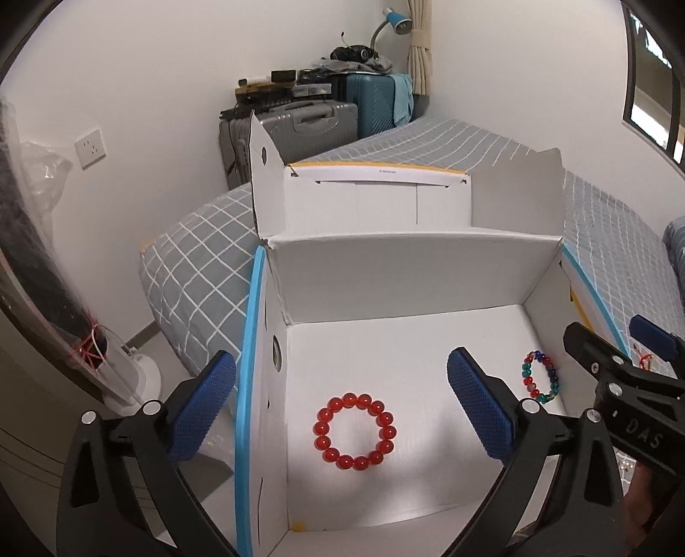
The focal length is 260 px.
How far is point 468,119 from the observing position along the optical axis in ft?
3.254

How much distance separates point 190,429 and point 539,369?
35.3 cm

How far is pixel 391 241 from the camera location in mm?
217

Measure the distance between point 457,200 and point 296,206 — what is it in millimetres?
293

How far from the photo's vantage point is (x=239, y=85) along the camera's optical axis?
621 mm

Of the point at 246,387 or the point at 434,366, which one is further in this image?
the point at 434,366

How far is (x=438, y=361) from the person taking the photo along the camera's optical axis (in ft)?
0.865

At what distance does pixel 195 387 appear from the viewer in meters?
0.077

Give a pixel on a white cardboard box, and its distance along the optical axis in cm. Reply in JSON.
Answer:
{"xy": [406, 274], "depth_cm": 25.0}

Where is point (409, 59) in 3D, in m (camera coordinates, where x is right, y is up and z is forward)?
(0.315, 1.011, 0.850)

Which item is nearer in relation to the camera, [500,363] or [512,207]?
[500,363]

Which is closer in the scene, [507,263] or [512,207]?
[507,263]

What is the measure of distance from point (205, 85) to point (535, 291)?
0.993 metres

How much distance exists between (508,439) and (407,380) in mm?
203

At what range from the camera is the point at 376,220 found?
0.437 meters

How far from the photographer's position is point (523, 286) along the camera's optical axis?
285mm

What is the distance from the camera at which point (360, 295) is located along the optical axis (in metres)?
0.266

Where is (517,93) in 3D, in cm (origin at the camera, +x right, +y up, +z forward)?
(79.1, 83.9, 74.4)
